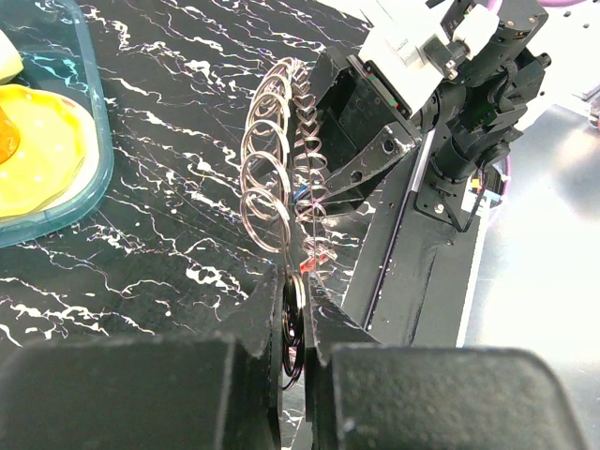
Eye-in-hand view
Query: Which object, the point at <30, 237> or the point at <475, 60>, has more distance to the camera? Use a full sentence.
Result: Looking at the point at <30, 237> and the point at <475, 60>, the one further back is the point at <30, 237>.
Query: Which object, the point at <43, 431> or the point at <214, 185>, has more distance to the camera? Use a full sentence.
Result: Looking at the point at <43, 431> and the point at <214, 185>, the one further back is the point at <214, 185>.
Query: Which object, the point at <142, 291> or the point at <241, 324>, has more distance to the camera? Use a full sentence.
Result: Looking at the point at <142, 291> and the point at <241, 324>, the one further back is the point at <142, 291>.
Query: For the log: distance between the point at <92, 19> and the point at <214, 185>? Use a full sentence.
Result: The real-world distance between the point at <92, 19> and the point at <214, 185> is approximately 14.3 in.
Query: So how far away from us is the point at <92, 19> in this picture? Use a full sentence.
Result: Relative to the camera, the point at <92, 19> sits at a depth of 23.3 in.
